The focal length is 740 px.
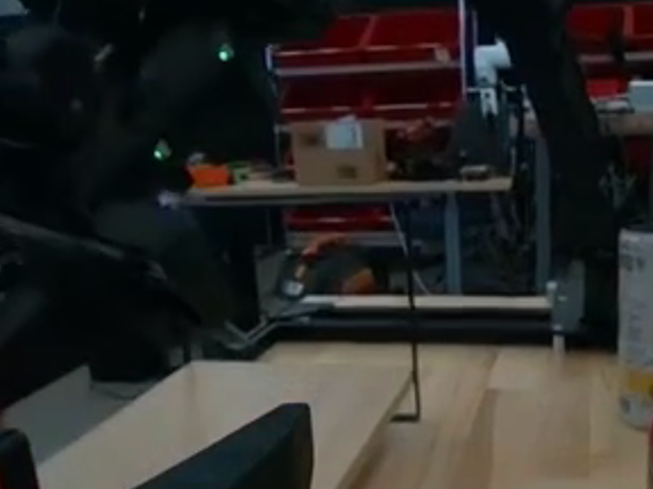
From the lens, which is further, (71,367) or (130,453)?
(130,453)

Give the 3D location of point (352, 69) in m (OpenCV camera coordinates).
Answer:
(0.141, -0.830, 3.633)

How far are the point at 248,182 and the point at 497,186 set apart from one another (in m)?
1.08

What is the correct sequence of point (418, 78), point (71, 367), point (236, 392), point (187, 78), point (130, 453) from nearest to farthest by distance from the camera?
point (71, 367), point (187, 78), point (130, 453), point (236, 392), point (418, 78)

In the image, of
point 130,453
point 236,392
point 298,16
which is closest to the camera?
point 298,16

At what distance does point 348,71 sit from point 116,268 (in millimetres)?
3462

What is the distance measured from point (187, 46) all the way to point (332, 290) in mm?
2200

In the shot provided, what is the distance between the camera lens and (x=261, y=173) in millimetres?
3283

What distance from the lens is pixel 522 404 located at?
0.59 metres

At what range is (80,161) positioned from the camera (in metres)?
0.31

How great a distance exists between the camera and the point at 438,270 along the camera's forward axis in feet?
11.56

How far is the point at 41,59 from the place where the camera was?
0.29 meters

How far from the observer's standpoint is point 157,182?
33.6cm

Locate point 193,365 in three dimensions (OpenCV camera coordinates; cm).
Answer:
(-10.8, 10.3, 64.1)

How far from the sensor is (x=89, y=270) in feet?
0.93

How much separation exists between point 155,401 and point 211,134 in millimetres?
275

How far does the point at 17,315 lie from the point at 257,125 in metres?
0.15

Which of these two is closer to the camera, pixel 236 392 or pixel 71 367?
pixel 71 367

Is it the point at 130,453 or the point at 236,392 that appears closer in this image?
the point at 130,453

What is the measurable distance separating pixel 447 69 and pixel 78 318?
11.187ft

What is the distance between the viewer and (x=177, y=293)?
27.5 cm

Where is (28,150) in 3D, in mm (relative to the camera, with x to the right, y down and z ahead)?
(-110, -34, 307)

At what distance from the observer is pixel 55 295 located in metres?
0.28
